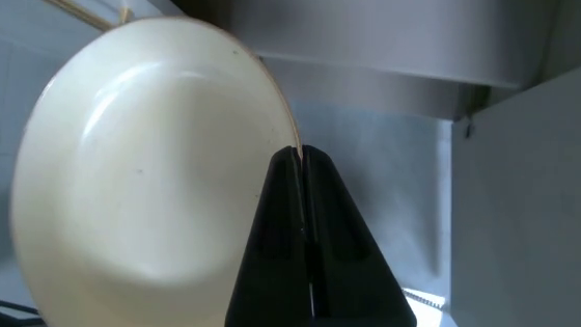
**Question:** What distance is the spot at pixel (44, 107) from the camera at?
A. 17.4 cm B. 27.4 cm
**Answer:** A

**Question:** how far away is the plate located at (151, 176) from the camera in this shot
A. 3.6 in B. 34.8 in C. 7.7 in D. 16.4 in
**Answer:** C

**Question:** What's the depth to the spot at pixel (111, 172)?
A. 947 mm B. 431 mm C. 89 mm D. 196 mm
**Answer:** D

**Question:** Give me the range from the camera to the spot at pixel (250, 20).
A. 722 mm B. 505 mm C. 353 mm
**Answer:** B

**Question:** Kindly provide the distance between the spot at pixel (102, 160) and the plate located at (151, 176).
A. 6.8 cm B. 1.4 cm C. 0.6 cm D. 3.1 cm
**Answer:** D

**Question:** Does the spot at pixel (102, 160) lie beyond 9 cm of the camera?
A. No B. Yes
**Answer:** B

